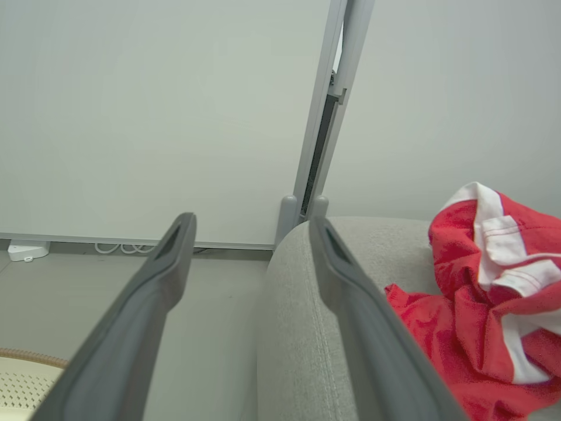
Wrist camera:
Input: quick check: the spot at pixel (x=401, y=299) or the spot at pixel (x=506, y=80) closer to cam?
Output: The spot at pixel (x=401, y=299)
Input: Not the pixel distance, the real one: how far is the spot at pixel (x=454, y=148) from the spot at pixel (x=333, y=155)?
Output: About 28.5 cm
Input: How far off is the spot at pixel (x=371, y=363) from whoever took this picture?
Output: About 6.2 cm
